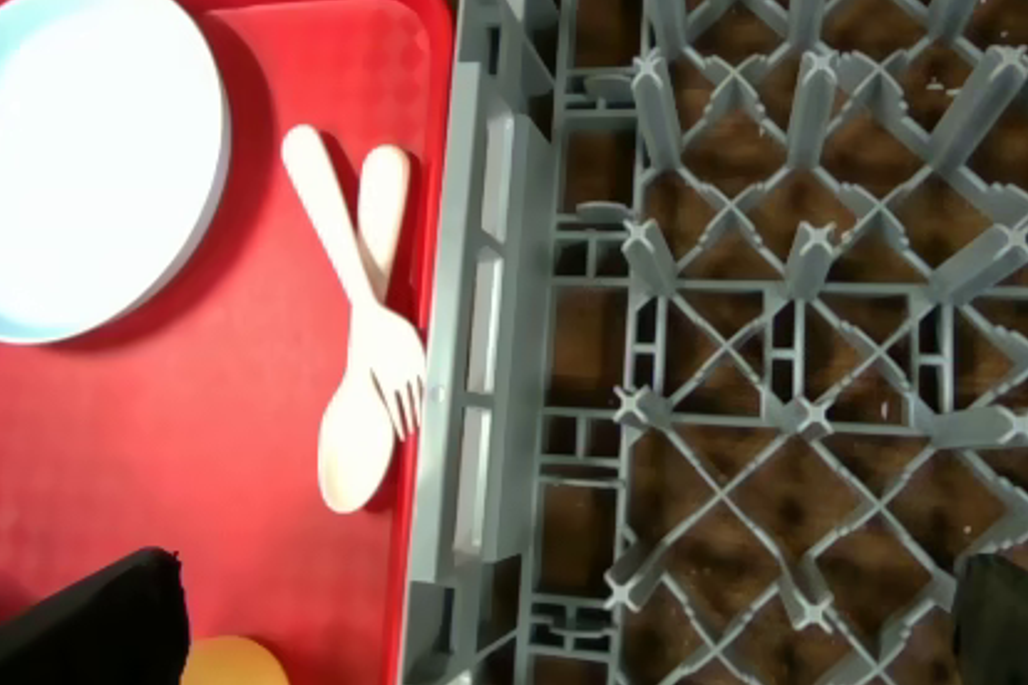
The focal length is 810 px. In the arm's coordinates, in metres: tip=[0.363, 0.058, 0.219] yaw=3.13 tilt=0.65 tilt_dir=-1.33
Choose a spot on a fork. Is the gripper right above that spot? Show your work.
Fork: pixel (386, 338)
Spot straight below the gripper: (675, 499)
Offset right in the image ~ -0.118 m
Offset up in the image ~ 0.064 m
Image right, in the arm's axes = (cos(yaw), sin(yaw)) = (cos(3.13), sin(3.13)) = (-1.000, 0.012)
Image up, in the arm's axes = (-sin(yaw), cos(yaw)) = (-0.012, -1.000)
Move = offset right * image right + offset up * image up = -0.118 * (-1.000, 0.012) + 0.064 * (-0.012, -1.000) = (0.117, -0.065) m
Target = tip + move = (0.363, 0.058) + (0.117, -0.065) = (0.480, -0.007) m
Length of the move = sqrt(0.117**2 + (-0.065)**2) = 0.134 m
Lined up (within 0.02 m)? 0.134 >= 0.02, so no
